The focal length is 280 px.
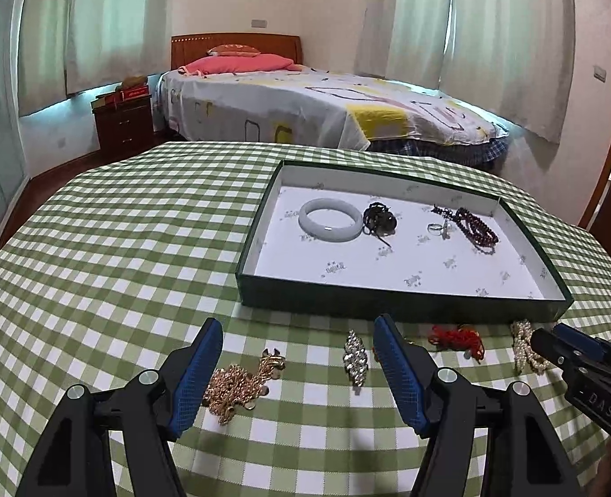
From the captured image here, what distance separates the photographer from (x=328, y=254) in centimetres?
25.3

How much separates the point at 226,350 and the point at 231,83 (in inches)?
41.76

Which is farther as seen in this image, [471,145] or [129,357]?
[471,145]

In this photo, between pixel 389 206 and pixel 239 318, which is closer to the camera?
pixel 239 318

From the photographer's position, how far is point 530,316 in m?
0.19

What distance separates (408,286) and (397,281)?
0.01 meters

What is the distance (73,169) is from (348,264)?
2458mm

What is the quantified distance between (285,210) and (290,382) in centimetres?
19.6

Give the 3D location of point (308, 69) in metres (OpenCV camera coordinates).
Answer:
(0.036, -1.621, 2.112)

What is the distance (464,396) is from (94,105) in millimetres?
2222

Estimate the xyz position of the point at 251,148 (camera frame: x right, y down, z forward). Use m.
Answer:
(-0.096, -0.178, 0.461)

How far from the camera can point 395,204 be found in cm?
34.1

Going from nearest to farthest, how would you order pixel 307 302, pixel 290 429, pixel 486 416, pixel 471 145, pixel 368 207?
1. pixel 486 416
2. pixel 290 429
3. pixel 307 302
4. pixel 368 207
5. pixel 471 145

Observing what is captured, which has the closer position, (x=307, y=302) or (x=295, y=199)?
(x=307, y=302)

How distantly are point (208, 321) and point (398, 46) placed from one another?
2.18m

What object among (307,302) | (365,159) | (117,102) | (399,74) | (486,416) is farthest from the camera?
(399,74)

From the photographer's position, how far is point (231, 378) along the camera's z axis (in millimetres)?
151

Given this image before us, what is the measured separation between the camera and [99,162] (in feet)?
5.41

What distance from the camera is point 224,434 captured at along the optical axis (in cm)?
12.6

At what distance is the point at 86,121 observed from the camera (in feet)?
5.02

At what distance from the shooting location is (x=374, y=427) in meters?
0.14

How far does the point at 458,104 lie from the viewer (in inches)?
55.23

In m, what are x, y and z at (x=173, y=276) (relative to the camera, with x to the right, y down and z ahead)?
(-0.113, 0.024, 0.217)
